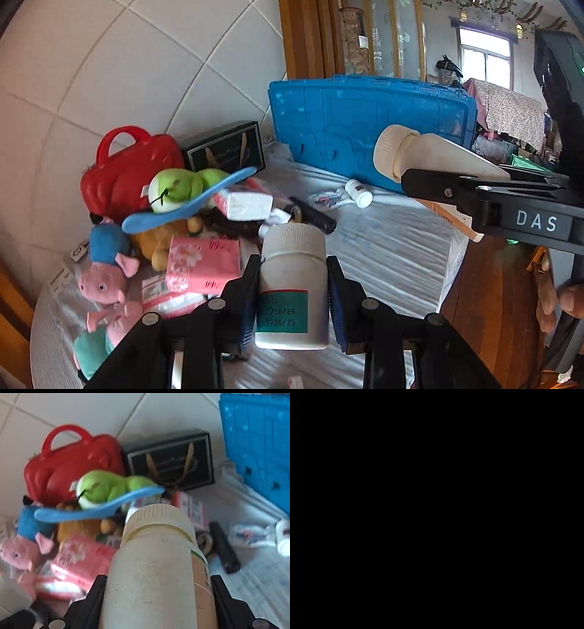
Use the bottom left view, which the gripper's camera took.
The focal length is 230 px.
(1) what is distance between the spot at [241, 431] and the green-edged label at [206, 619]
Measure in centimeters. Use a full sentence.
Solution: Between the spot at [241, 431] and the green-edged label at [206, 619], the distance is 55.6 centimeters.
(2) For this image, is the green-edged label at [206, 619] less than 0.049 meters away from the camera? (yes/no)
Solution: No
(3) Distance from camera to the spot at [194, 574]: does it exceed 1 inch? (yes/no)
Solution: Yes
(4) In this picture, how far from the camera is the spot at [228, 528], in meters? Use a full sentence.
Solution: The spot at [228, 528] is at a depth of 0.526 meters.
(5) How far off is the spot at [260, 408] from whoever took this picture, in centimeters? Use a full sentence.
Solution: The z-distance from the camera to the spot at [260, 408] is 42.0 centimeters.
